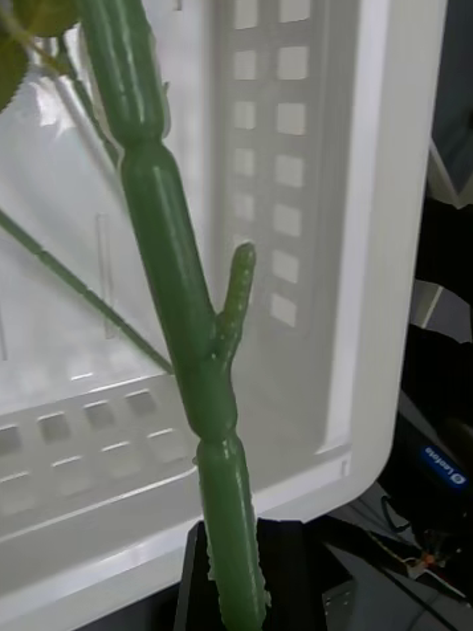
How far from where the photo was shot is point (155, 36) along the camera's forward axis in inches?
10.07

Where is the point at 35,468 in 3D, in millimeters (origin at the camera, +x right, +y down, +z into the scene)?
(-100, 76, 265)

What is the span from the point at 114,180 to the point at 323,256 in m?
0.119

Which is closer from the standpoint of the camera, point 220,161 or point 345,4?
point 345,4

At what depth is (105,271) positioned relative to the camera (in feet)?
0.953

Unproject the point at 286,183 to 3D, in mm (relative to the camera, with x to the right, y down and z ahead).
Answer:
(25, -66, 257)

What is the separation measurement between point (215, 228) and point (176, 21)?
115 millimetres

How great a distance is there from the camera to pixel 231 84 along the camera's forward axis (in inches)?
10.76

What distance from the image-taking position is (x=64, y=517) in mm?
240

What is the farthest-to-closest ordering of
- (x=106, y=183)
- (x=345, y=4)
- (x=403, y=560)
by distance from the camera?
(x=403, y=560) → (x=106, y=183) → (x=345, y=4)

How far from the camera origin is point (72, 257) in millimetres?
280

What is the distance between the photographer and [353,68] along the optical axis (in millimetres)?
205

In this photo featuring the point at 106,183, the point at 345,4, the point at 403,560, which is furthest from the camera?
the point at 403,560

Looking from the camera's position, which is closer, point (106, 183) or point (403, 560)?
point (106, 183)

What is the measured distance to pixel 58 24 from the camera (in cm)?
19.9

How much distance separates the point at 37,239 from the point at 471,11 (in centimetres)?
142.4

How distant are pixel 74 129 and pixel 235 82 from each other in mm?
88

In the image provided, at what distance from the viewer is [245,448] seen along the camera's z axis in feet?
0.922

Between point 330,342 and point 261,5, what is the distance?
0.548 feet

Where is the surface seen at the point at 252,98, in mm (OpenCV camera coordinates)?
(8, -113, 263)

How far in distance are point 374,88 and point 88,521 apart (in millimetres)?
226

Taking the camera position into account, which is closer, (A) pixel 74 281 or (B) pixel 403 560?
(A) pixel 74 281

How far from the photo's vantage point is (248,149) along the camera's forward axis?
27.6 centimetres
